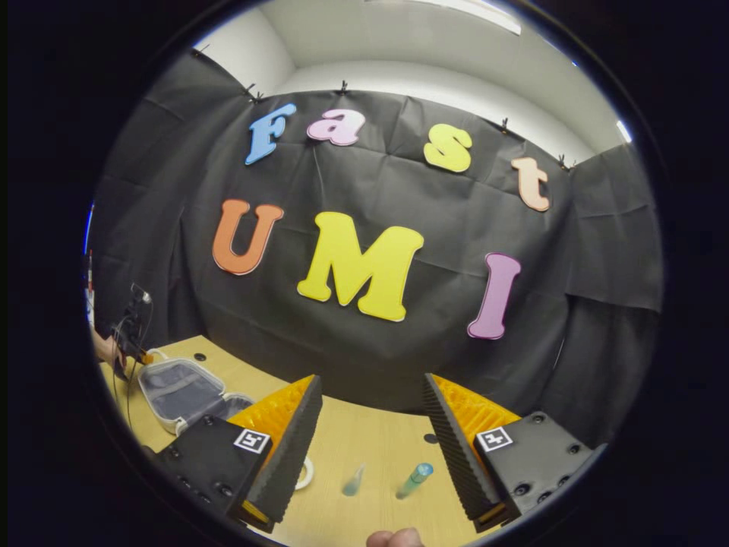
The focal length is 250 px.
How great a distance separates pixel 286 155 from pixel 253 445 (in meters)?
1.000

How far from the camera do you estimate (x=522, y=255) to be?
79.1cm

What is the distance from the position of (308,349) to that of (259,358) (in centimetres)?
22.5

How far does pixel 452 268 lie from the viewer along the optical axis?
80.1 cm

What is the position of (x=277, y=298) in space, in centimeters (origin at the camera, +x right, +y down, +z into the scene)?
(-30.4, 9.2, 83.2)

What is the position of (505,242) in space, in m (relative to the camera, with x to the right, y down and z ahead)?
(0.507, -0.139, 0.798)

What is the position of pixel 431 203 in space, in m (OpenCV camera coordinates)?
(0.231, -0.279, 0.819)

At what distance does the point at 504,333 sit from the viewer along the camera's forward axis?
79.2cm

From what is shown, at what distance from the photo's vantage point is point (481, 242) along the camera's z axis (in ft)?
2.634

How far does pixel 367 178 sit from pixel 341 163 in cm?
11.8

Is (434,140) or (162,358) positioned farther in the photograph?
(434,140)

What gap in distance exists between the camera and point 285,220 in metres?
0.844

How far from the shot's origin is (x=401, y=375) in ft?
2.640

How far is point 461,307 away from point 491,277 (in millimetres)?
160

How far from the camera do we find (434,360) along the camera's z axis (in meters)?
0.796

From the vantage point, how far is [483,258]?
797 mm

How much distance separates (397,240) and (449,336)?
0.412 m

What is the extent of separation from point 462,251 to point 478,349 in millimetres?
401

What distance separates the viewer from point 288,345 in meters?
0.841
